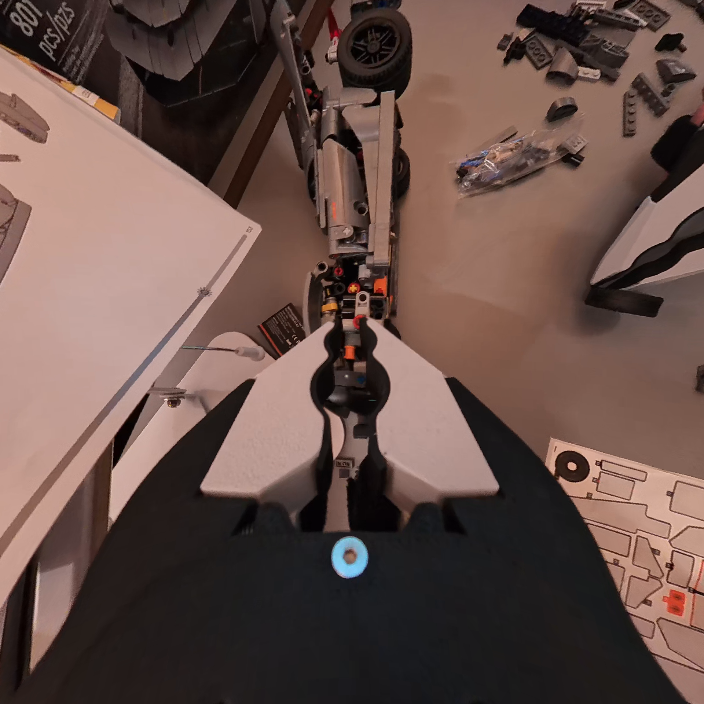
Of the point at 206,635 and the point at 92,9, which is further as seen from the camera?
the point at 92,9

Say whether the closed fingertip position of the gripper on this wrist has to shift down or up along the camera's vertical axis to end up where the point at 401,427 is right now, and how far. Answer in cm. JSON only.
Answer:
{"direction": "down", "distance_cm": 3.5}

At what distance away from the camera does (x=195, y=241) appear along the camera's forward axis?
0.492 ft

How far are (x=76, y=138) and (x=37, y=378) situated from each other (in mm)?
123

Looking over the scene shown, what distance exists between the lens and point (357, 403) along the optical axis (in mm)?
157

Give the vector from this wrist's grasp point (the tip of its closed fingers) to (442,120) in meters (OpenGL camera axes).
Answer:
(0.088, 0.210, -0.136)

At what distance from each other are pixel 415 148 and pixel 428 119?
32 millimetres

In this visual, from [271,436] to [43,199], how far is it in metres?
0.145

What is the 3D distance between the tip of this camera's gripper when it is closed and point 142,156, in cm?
13.9

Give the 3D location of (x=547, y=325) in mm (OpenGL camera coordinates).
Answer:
(168, 23, -253)

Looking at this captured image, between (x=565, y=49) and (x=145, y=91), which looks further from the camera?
(x=565, y=49)

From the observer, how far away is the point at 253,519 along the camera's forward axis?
0.197ft

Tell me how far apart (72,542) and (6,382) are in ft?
0.215

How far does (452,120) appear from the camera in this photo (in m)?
0.286

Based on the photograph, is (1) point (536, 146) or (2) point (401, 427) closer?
(2) point (401, 427)

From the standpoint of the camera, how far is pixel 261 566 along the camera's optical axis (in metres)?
0.048

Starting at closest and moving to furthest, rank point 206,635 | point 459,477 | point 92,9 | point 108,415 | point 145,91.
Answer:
1. point 206,635
2. point 459,477
3. point 108,415
4. point 92,9
5. point 145,91

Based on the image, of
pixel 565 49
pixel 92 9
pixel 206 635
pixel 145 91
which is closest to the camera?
pixel 206 635

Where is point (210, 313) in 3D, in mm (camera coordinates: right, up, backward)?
(-147, 40, -307)

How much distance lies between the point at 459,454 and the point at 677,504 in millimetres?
283

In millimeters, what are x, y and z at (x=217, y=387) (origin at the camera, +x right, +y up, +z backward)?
(-133, -35, -293)

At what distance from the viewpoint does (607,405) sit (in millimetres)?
239

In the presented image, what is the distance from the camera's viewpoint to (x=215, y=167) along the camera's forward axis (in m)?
0.322

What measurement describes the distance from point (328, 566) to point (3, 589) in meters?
0.077

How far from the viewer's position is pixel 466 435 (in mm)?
75

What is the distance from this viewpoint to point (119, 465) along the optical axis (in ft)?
0.989

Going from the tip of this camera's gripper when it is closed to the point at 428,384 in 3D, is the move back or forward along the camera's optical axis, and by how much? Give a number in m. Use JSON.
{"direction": "back", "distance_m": 0.059}
